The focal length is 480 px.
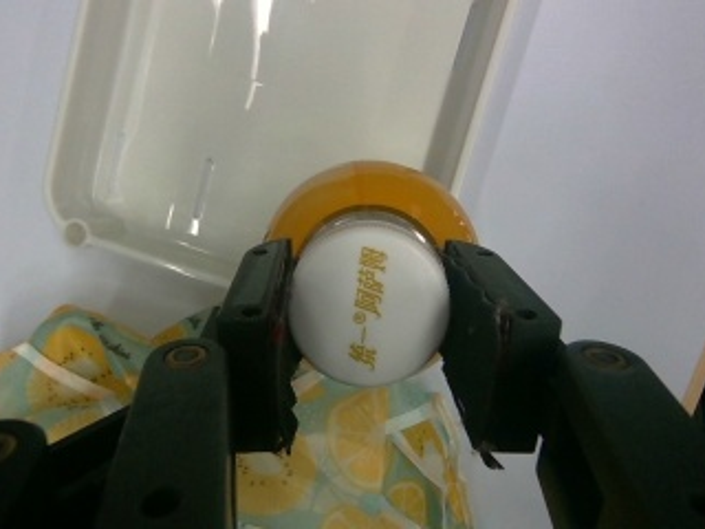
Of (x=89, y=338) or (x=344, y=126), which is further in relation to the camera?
(x=344, y=126)

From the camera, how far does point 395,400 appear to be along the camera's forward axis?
23.7cm

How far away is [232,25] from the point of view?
0.855ft

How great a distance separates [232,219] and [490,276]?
0.21 metres

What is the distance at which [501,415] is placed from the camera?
79 millimetres

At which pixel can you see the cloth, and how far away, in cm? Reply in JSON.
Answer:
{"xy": [353, 439], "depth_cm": 21.5}

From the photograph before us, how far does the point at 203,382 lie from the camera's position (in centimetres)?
6.6

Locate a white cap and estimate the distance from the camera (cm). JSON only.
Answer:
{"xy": [364, 303], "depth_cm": 9.2}

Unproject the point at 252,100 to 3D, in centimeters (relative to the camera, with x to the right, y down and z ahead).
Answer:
(-5.6, -9.2, 26.5)

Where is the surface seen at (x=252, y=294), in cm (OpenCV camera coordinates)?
(-1.7, 0.5, 8.2)

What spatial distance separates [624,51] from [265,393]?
10.71 inches

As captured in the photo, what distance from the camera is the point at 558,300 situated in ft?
0.90

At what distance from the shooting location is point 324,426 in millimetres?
215

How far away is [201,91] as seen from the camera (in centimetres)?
26.5

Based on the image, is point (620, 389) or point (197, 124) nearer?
point (620, 389)

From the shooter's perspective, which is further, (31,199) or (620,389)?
(31,199)

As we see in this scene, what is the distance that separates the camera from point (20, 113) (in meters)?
0.27

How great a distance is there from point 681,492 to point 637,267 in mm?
252

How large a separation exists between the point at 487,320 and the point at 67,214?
0.805ft
